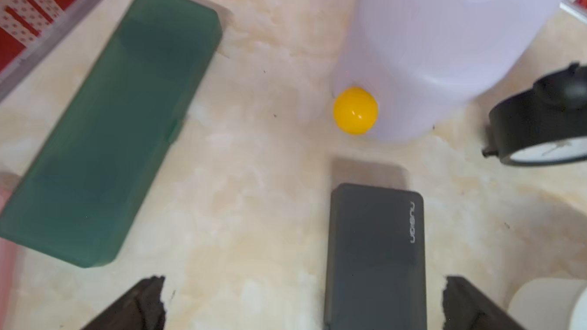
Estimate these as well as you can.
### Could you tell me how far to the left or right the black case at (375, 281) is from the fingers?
right 2.1 inches

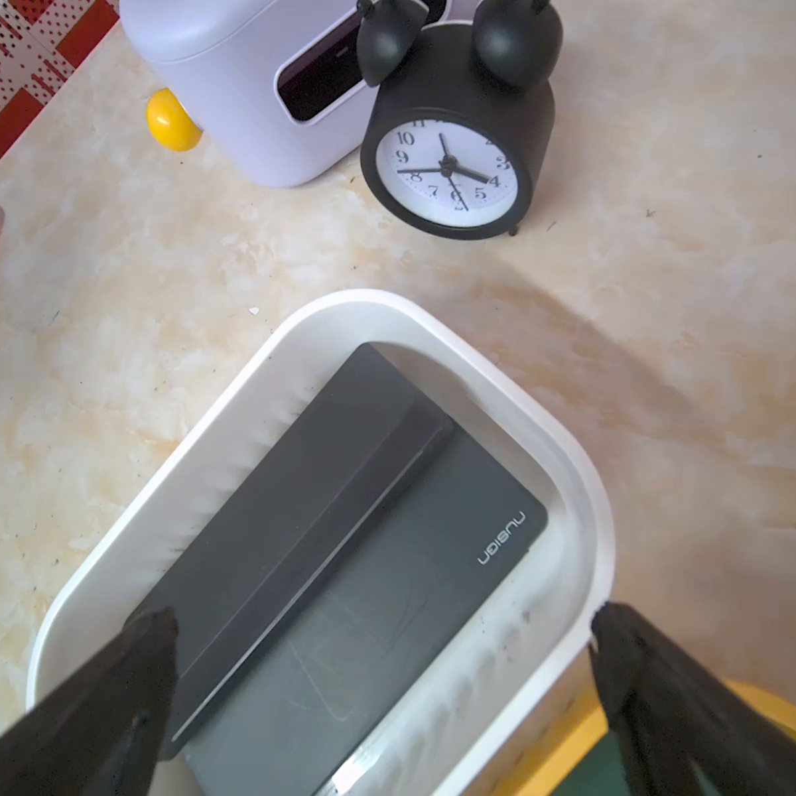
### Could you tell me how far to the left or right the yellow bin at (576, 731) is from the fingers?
right 2.4 inches

